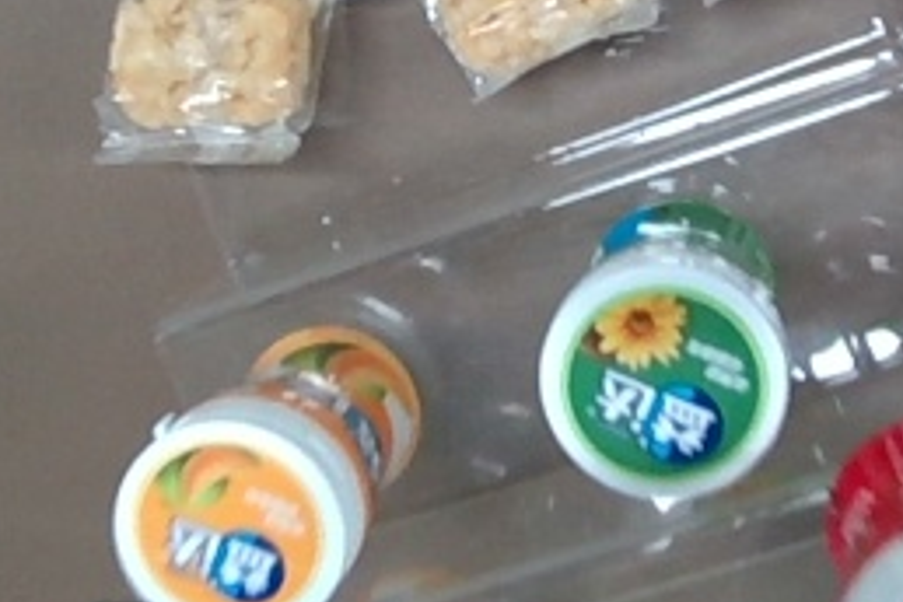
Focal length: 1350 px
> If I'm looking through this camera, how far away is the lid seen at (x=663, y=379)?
About 293 millimeters
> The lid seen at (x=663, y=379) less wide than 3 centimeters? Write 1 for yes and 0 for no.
0
